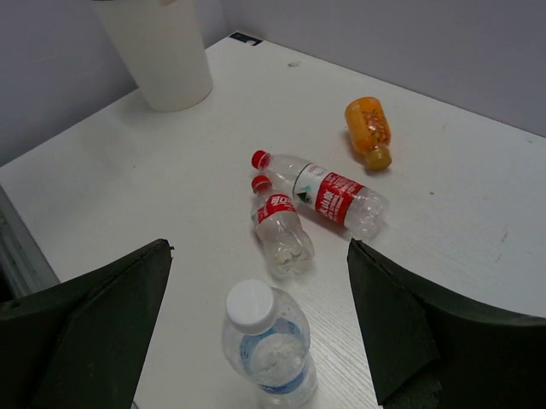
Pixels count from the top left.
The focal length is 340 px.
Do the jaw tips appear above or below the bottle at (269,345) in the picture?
above

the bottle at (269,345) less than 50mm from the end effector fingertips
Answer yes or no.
no

